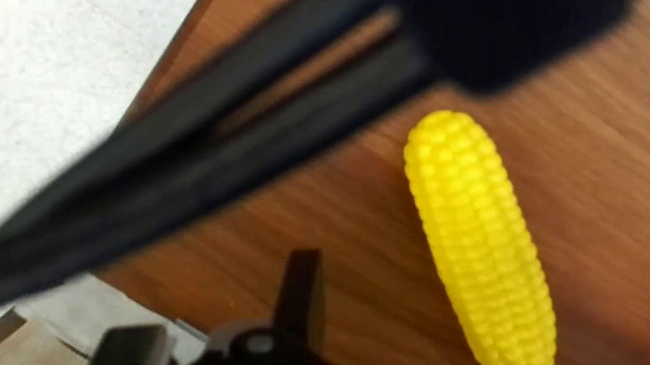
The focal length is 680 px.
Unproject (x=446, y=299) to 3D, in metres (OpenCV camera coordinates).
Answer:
(0.040, 0.038, 0.220)

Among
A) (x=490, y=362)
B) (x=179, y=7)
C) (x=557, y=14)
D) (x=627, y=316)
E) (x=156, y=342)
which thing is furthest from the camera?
(x=179, y=7)

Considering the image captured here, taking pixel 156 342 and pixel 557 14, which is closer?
pixel 557 14

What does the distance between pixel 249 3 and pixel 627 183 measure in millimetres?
132

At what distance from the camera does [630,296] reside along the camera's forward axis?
215 mm

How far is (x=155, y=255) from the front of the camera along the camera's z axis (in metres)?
0.223

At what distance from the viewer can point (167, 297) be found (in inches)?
8.87

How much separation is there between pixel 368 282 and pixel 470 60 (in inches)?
6.23

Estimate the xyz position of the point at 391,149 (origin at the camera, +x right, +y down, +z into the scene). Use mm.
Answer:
(21, -10, 215)

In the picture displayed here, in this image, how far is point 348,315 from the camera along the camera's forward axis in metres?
0.223

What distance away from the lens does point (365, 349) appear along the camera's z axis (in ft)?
0.737

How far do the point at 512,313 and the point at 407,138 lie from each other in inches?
2.49

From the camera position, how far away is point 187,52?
0.710ft

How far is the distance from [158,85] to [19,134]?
2.799ft

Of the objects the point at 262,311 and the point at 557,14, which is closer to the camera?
the point at 557,14

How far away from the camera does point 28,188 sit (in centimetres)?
99.8

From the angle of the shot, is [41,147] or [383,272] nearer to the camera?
[383,272]

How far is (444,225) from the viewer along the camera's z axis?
0.189m

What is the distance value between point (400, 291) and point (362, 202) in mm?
32

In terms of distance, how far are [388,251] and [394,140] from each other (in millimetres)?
36

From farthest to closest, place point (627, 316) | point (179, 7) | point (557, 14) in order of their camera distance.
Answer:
point (179, 7) > point (627, 316) > point (557, 14)

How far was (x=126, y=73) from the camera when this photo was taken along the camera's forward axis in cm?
97.0

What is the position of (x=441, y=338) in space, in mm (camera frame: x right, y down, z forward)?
(39, 52, 222)
